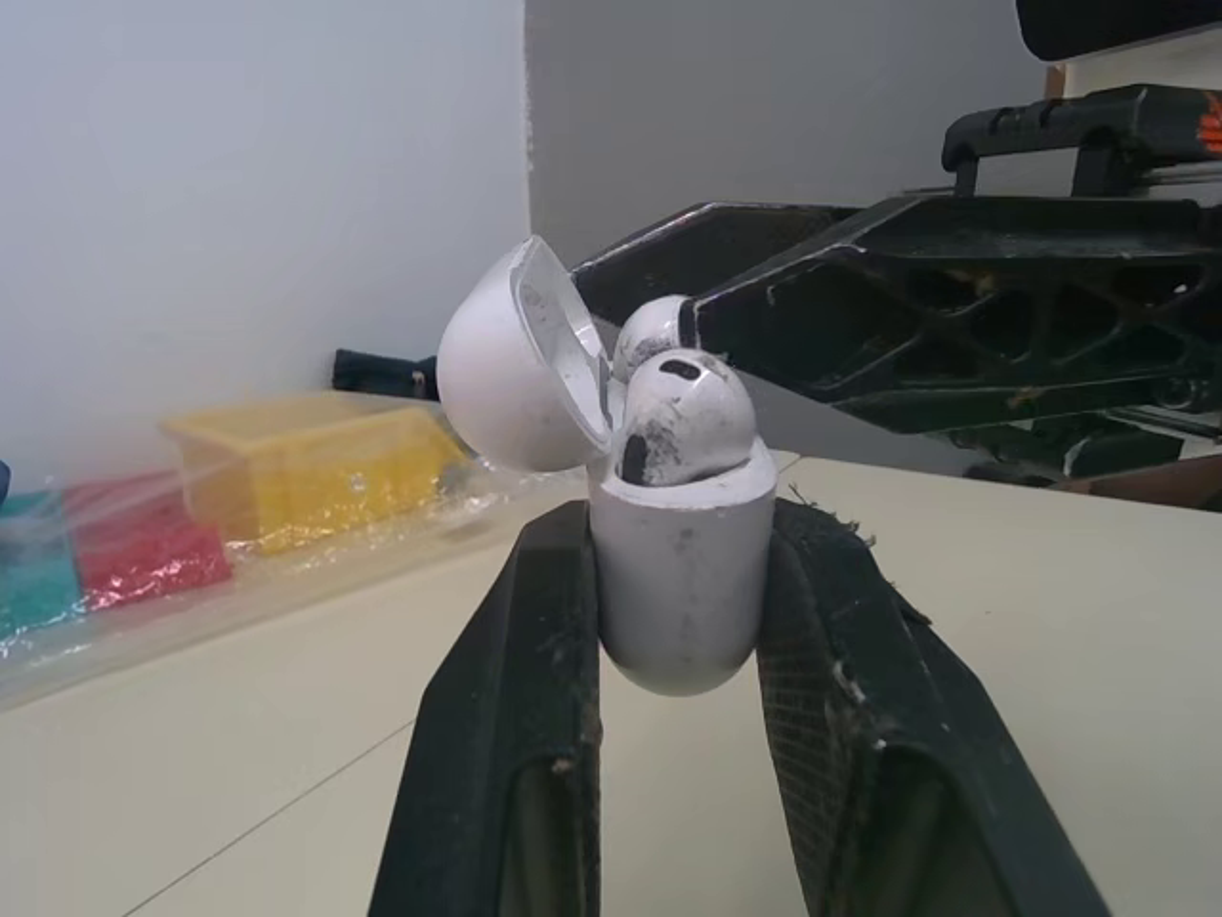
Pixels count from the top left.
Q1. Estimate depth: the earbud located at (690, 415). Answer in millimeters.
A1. I'd estimate 72mm.

